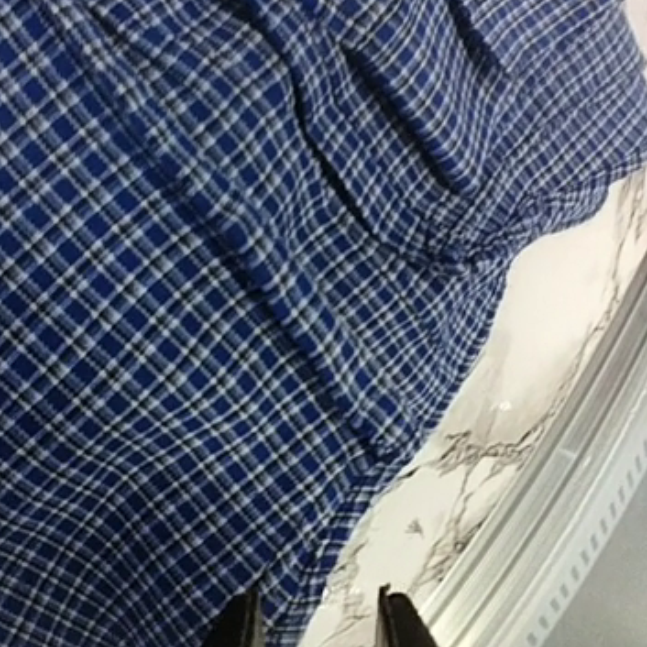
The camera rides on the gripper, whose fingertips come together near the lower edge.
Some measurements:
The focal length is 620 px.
Check whether the plaid cloth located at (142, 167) lies right of the TCP.
No.
The plaid cloth — how far ahead of the fingertips along the approach axis? Report lengths in millimeters.
51 mm.
